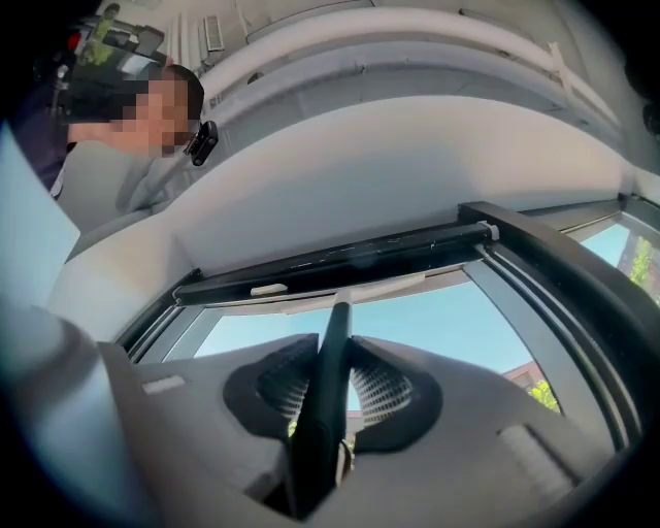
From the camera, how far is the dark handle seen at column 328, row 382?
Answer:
Approximately 0.083 m
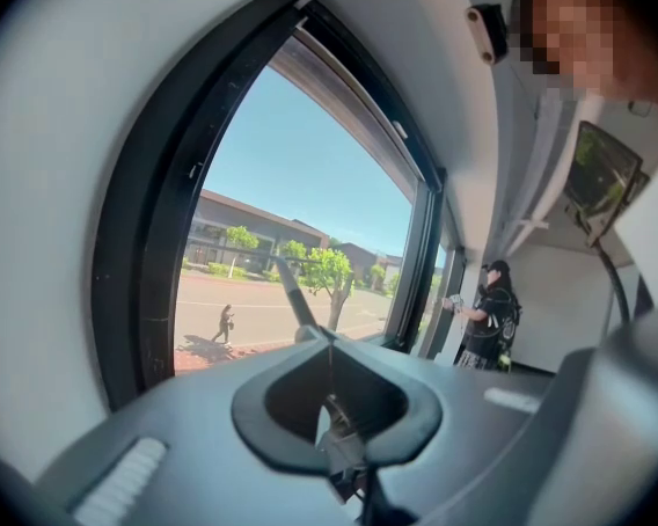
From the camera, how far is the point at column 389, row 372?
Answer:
Approximately 0.068 m
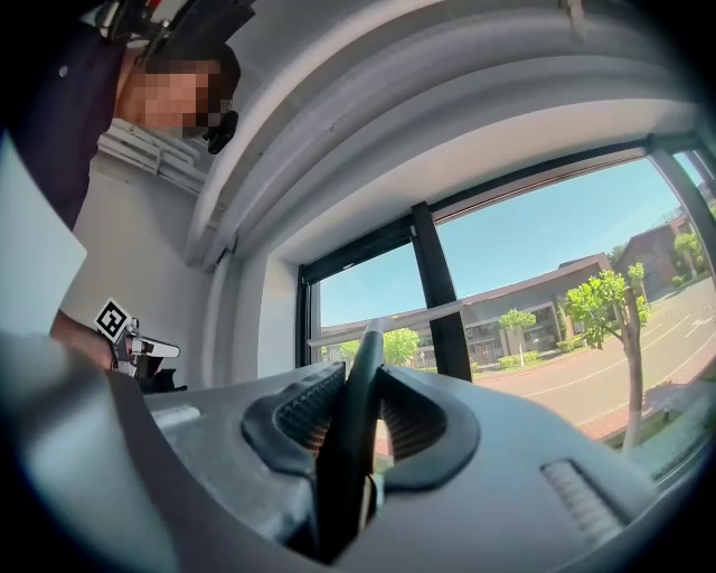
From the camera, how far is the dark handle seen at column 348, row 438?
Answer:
Approximately 0.069 m
